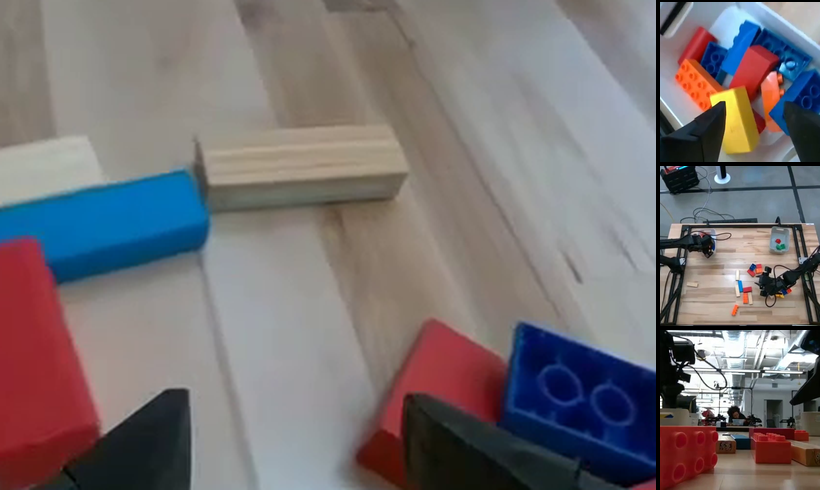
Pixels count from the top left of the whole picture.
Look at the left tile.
fingertips to the red block at (x=14, y=353) along approach axis	48 mm
the blue square block at (x=590, y=401) lateral displacement	90 mm right
gripper lateral delta to the red block at (x=14, y=353)	67 mm left
